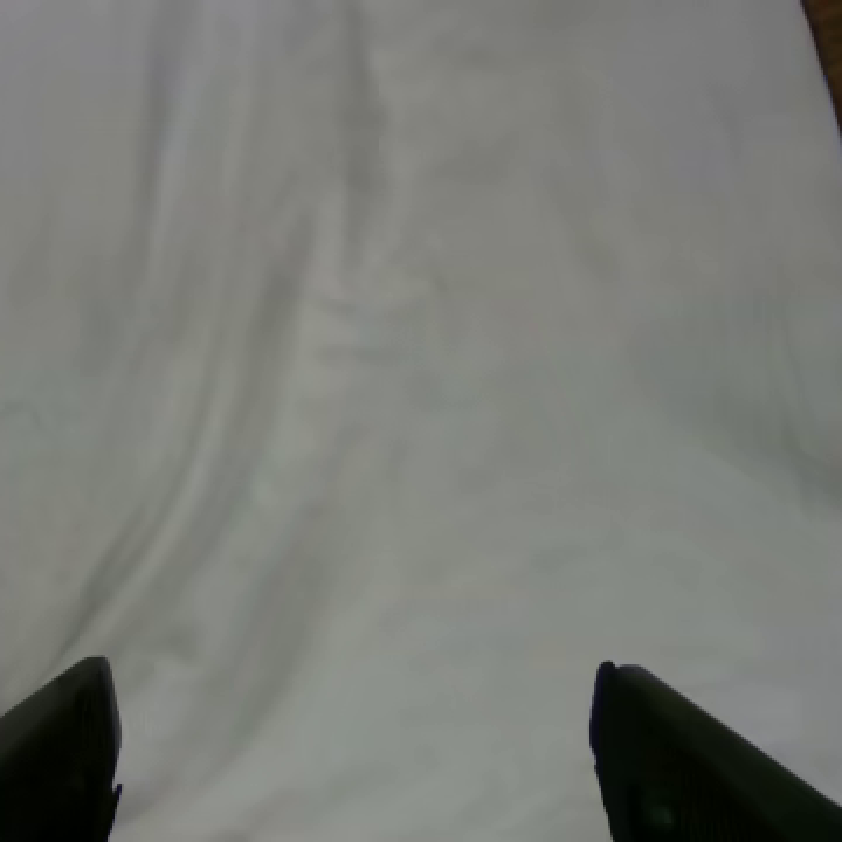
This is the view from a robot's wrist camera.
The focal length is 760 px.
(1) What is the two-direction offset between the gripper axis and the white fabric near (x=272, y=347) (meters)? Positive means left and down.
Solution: 0.028, -0.001
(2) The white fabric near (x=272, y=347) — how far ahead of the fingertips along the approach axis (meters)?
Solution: 0.128
